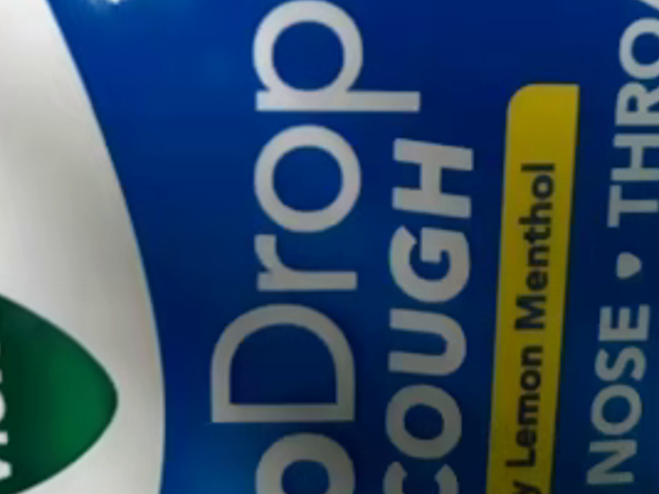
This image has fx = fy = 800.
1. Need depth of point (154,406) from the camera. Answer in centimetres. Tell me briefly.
Somewhere near 6.4 centimetres.
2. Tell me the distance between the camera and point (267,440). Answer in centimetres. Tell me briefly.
6.5 centimetres from the camera.
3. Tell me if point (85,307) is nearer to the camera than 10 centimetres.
yes
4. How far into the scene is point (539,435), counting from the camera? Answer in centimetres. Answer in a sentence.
It's roughly 6.6 centimetres from the lens.
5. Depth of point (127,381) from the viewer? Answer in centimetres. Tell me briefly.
About 6.3 centimetres from the camera.
